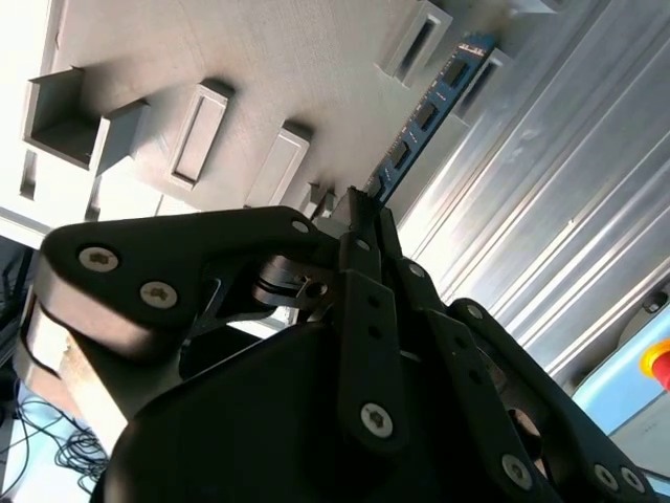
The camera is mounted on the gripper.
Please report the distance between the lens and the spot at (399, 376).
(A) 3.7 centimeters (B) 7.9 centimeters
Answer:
(B) 7.9 centimeters
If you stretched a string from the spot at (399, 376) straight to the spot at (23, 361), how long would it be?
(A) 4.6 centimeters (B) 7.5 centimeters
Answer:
(B) 7.5 centimeters
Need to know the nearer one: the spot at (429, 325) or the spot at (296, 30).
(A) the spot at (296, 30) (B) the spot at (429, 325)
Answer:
(B) the spot at (429, 325)
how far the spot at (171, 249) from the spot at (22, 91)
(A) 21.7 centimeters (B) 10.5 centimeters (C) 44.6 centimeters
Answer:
(A) 21.7 centimeters
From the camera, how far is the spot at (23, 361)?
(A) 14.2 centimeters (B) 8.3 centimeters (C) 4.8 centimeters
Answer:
(B) 8.3 centimeters
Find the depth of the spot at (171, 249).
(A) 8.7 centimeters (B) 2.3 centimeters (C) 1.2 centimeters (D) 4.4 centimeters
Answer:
(A) 8.7 centimeters
